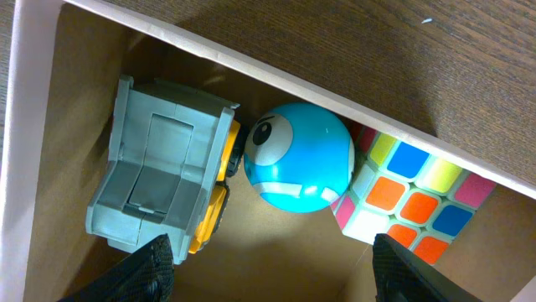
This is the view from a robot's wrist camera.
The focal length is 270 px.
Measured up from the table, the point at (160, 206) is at 2.8 inches.
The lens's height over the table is 6.9 inches.
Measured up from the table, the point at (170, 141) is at 2.4 inches.
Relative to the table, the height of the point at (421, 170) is 2.2 inches.
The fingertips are 3.8 inches off the table.
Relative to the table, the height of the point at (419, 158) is 2.2 inches.
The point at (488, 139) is 0.0 inches above the table.
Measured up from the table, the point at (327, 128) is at 1.9 inches.
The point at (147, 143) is 2.4 inches above the table.
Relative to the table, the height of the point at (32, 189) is 3.4 inches.
